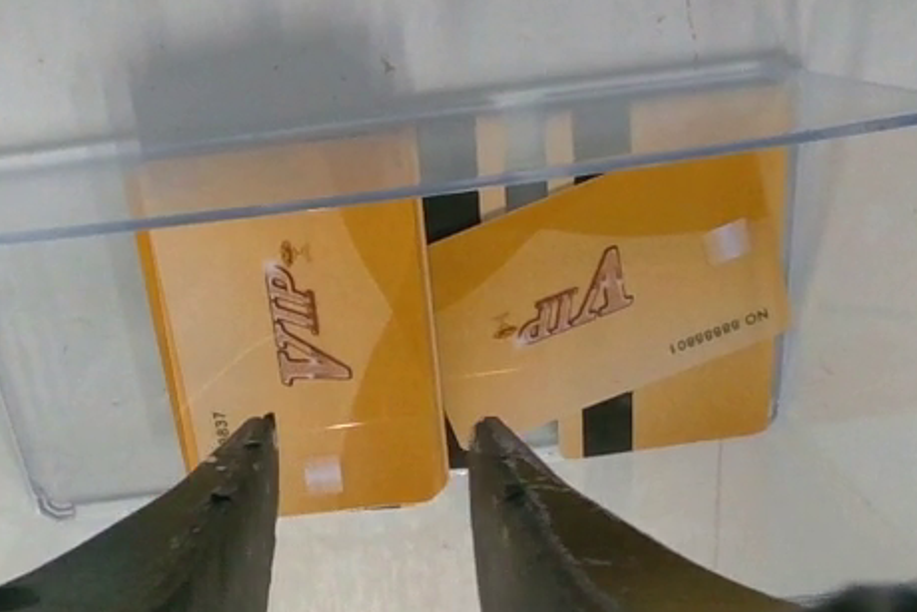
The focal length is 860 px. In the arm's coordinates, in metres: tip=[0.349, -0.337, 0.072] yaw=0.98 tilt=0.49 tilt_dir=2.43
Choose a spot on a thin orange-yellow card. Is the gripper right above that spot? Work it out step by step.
Thin orange-yellow card: at (605, 290)
Where the gripper would land: (359, 346)
Gap right in the picture ≈ 0.058 m
Gap up in the picture ≈ 0.007 m
Picture right, in the arm's axes = (cos(yaw), sin(yaw)) = (cos(0.98), sin(0.98)) = (0.557, 0.830)
Picture up, in the arm's axes = (-sin(yaw), cos(yaw)) = (-0.830, 0.557)
Move = gap right × picture right + gap up × picture up = 0.058 × (0.557, 0.830) + 0.007 × (-0.830, 0.557) = (0.026, 0.052) m
Target = tip + move = (0.349, -0.337) + (0.026, 0.052) = (0.375, -0.285) m
Distance to move = √(0.026² + 0.052²) = 0.058 m
Lined up (within 0.02 m)? 0.058 ≥ 0.02, so no
